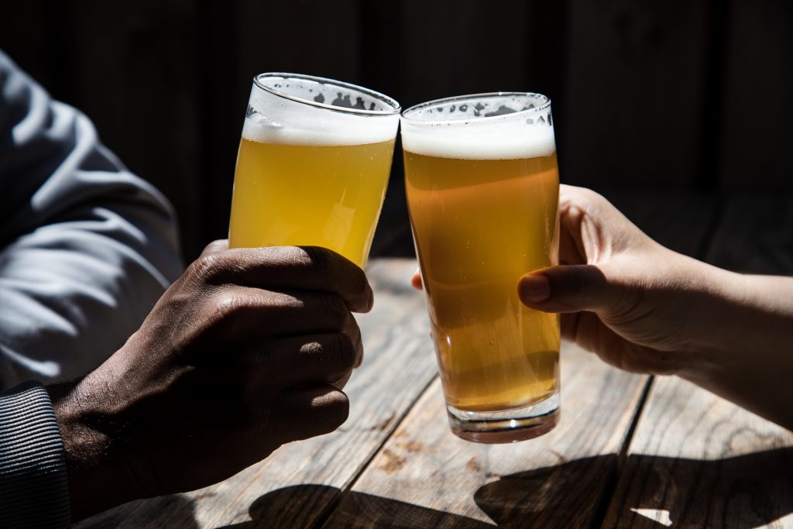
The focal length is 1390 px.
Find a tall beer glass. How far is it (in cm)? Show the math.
Location: (487, 255)
Edges: (472, 95), (503, 440)
Span in the image = sqrt((503 - 472)^2 + (440 - 95)^2) = 346 px
True span ≈ 15.0 cm
Depth = focal length * true span / span in the image = 1390 * 15.0 / 346 = 60.3 cm
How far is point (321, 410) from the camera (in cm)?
55.5
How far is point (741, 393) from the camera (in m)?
0.649
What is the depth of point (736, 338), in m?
0.638
